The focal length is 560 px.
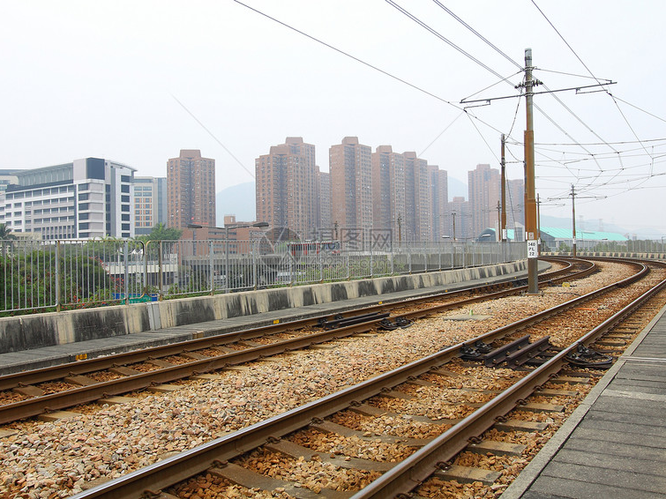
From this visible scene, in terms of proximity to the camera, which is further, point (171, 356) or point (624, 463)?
point (171, 356)

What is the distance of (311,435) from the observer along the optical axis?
5869 mm

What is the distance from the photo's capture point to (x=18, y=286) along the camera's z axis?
1102cm

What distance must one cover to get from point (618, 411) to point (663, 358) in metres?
3.50

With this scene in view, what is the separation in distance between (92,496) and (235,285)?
12.0 meters

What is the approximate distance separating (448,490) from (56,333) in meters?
9.03

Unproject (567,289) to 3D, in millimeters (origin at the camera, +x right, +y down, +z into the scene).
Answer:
(9988, 1712, 24120)

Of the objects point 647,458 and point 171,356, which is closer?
point 647,458

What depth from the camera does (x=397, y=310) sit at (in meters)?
16.7

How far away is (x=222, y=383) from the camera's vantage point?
7.98 meters

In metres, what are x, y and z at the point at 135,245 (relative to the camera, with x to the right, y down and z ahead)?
(-4.70, -0.09, 13.34)

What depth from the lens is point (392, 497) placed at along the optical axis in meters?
4.27

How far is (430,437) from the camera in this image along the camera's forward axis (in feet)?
19.0

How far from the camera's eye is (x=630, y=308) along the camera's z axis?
15731 millimetres

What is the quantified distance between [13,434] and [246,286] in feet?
34.4

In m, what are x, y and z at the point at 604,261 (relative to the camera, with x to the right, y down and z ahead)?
(25.89, 1.14, 54.03)

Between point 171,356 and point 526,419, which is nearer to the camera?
point 526,419

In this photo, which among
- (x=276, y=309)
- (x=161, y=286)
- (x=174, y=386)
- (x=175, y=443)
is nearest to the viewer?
(x=175, y=443)

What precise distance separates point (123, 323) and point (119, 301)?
2.91 ft

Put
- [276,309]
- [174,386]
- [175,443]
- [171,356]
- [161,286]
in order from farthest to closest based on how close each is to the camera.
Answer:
[276,309]
[161,286]
[171,356]
[174,386]
[175,443]

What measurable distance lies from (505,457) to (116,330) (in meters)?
9.38

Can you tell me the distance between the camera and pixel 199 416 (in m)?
6.41

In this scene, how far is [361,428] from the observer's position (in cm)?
606
